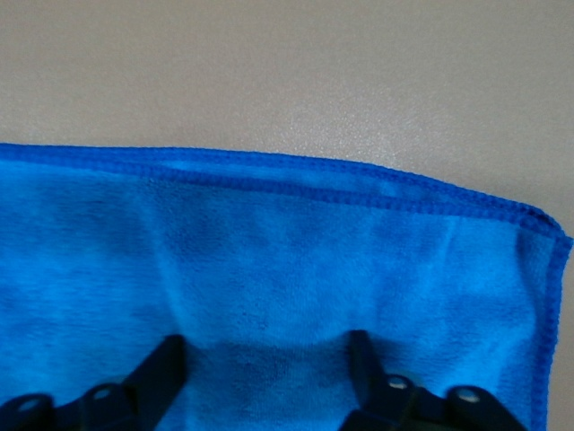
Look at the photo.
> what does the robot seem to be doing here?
it seems to be handling or folding a blue cloth.
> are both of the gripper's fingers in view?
yes, both are
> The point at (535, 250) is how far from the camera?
About 13.5 cm from the camera.
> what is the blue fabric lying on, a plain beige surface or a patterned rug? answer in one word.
surface
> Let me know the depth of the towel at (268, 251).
About 13.7 cm.
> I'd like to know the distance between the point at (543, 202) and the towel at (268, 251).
It comes to 11.6 cm.
